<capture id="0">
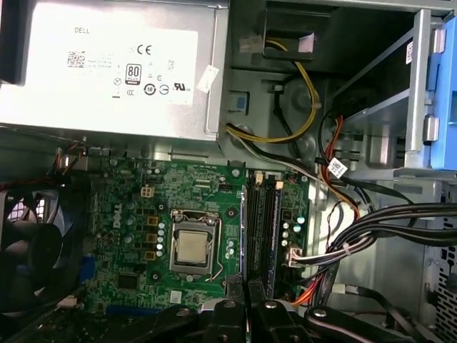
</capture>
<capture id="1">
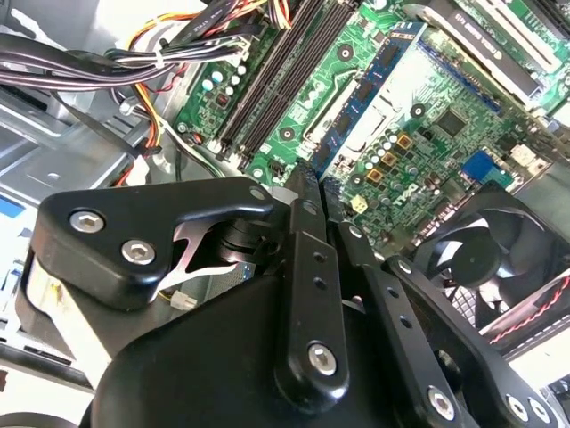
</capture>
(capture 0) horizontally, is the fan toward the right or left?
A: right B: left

B

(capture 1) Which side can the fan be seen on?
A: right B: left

A

